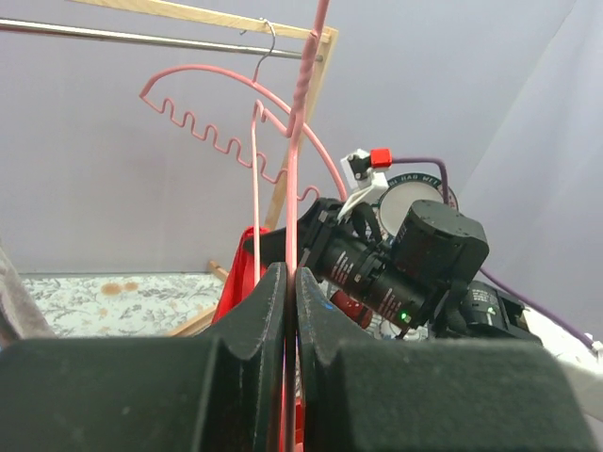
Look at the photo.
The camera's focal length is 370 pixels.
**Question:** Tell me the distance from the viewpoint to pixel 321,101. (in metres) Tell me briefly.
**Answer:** In this image, the depth of pixel 321,101 is roughly 0.792 m.

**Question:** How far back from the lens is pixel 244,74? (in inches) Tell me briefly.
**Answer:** The camera sees pixel 244,74 at a depth of 28.0 in.

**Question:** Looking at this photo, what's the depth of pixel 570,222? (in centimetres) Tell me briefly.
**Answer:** In this image, the depth of pixel 570,222 is roughly 81.8 cm.

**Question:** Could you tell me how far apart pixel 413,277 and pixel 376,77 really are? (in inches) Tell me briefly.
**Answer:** The vector from pixel 413,277 to pixel 376,77 has a length of 24.0 in.

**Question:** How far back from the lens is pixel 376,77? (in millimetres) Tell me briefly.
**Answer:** Pixel 376,77 sits 803 mm from the camera.

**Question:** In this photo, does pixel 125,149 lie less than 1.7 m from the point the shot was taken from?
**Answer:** Yes.

